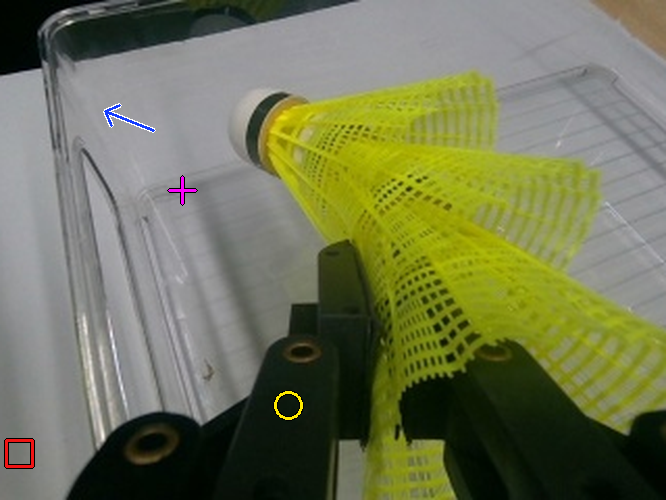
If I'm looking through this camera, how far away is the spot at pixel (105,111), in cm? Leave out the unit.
21.4
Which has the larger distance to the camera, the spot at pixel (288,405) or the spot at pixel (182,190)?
spot at pixel (182,190)
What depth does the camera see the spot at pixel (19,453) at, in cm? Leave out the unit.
13.6
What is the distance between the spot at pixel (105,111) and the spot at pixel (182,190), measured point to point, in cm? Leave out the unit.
6.4
